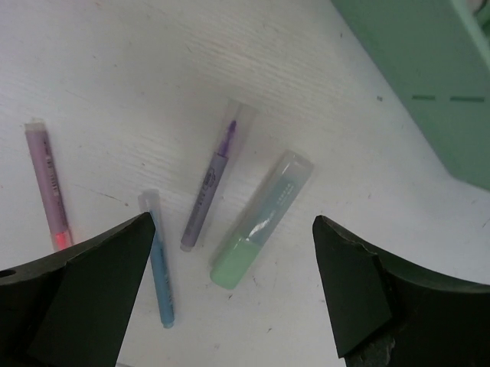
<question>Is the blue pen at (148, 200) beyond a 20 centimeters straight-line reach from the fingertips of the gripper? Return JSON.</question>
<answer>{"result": false}</answer>
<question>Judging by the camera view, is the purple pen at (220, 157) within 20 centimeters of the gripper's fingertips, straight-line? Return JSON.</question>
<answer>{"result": true}</answer>
